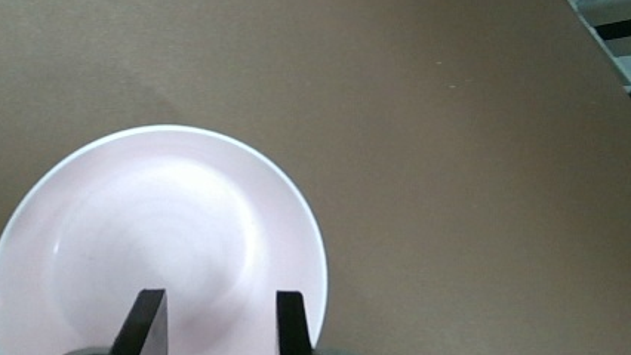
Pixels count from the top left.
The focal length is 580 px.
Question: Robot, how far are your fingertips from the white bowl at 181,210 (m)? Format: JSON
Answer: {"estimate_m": 0.062}

